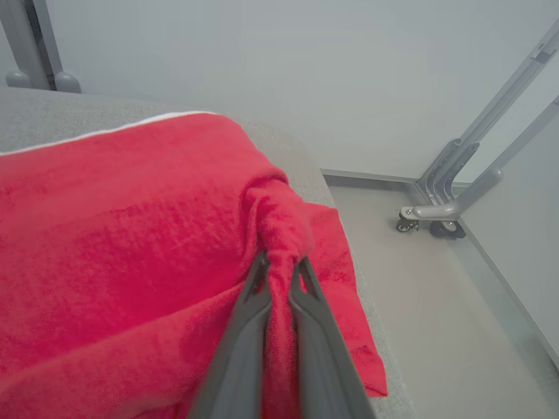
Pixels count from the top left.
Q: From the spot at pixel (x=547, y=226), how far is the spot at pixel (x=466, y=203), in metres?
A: 0.199 m
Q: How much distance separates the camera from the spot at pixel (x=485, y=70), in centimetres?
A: 67.6 cm
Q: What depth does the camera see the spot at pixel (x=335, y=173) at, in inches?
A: 33.1 in
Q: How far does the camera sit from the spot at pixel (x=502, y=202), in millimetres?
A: 688 mm
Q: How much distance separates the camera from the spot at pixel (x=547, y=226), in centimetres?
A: 59.2 cm
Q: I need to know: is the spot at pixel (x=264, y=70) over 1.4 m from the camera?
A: no
